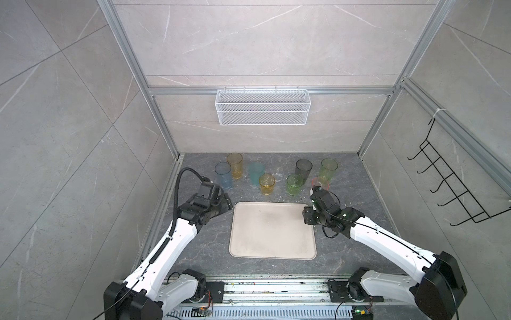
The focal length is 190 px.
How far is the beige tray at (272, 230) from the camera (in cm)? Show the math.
Real size ~ 39.3 cm
Edges: (230, 230), (313, 230)
Size in the image = 313 - 230 = 83 px
Distance = focal length * real size / size in the image = 190 * 39.3 / 83 = 90.0 cm
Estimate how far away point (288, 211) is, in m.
0.996
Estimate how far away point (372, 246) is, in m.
0.522
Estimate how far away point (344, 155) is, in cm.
123.4
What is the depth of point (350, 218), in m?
0.570
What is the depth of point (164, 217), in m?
0.959
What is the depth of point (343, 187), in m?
1.070
